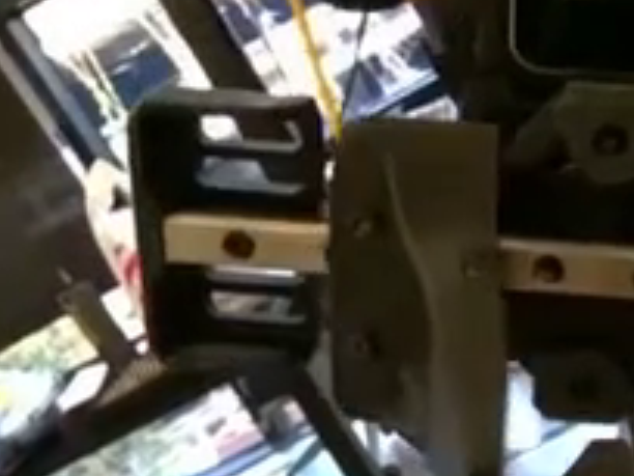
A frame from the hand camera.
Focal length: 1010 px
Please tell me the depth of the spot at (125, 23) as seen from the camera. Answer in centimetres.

approx. 330.8 centimetres

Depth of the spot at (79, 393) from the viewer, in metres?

approx. 2.084 metres

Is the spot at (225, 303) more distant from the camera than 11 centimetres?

yes

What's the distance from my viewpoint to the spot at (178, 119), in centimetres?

approx. 22.0 centimetres

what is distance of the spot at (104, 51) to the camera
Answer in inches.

approx. 130.9 inches

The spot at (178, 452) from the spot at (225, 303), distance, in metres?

approx. 3.510 metres

